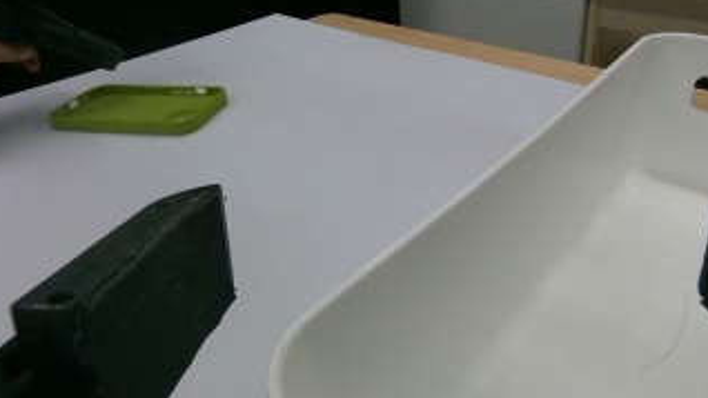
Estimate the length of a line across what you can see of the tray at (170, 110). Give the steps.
True span ≈ 15.9 cm
Edge pixels: (54, 110), (219, 110)
Span in pixels = 219 - 54 = 165 px
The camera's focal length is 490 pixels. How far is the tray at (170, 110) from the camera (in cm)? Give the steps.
Depth = focal length × true span / span in pixels = 490 × 15.9 / 165 = 47.2 cm
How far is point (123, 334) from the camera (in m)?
0.061
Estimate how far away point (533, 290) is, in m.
0.233
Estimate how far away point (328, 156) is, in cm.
36.8
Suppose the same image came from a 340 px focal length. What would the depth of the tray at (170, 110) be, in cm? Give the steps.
Depth = focal length × true span / span in pixels = 340 × 15.9 / 165 = 32.8 cm
